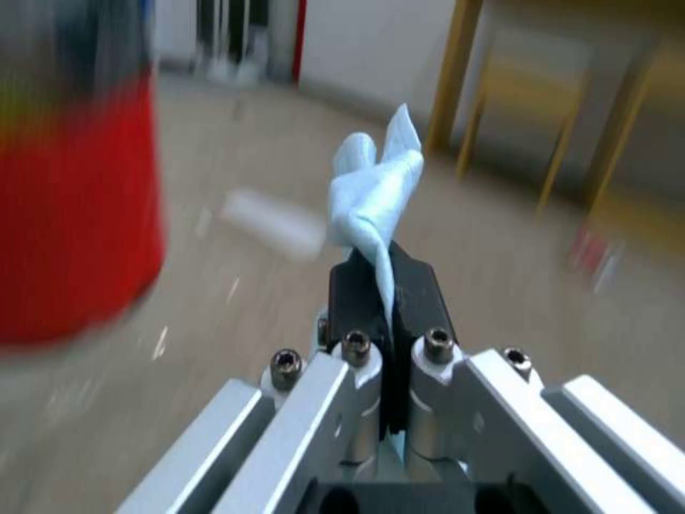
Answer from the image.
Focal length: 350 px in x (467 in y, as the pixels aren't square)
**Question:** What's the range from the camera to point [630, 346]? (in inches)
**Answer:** 21.9 inches

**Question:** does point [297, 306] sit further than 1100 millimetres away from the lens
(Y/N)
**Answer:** N

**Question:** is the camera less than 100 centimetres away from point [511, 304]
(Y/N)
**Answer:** Y

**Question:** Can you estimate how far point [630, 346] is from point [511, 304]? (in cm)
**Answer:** 18.5 centimetres

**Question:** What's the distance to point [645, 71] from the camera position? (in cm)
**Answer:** 119.3 centimetres

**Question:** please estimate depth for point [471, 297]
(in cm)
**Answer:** 58.6 centimetres

